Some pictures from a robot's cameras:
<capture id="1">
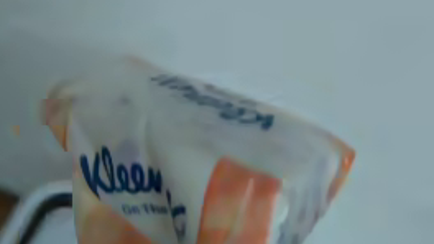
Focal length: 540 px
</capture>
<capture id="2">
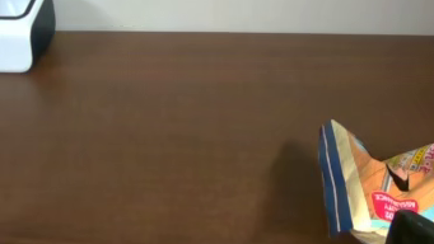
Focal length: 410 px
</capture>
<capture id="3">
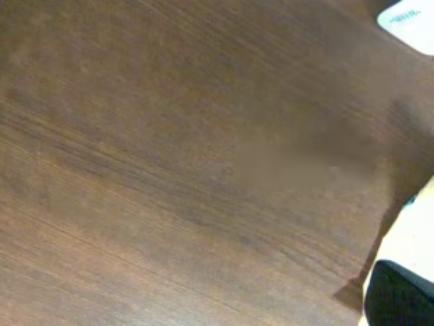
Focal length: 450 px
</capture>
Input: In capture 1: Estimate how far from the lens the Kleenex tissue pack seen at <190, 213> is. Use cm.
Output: 7.7
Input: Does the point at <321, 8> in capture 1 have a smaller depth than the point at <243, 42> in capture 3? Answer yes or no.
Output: Yes
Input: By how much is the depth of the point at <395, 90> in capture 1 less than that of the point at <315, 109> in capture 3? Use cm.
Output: 29.1
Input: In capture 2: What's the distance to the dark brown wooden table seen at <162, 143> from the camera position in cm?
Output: 39.8
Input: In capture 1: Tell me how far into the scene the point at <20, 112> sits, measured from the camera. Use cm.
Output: 29.8
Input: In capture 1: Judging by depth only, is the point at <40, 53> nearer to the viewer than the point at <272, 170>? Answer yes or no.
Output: No
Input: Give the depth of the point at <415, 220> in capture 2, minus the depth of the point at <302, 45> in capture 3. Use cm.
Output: -41.0
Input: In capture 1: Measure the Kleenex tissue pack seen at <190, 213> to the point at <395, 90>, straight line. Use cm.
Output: 16.2
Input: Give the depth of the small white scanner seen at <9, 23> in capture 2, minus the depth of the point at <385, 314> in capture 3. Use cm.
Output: 37.7
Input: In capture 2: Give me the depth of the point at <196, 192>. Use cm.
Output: 34.8
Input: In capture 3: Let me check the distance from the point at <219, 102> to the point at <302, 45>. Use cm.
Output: 11.4
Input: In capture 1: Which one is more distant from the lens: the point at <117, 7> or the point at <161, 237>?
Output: point at <117, 7>
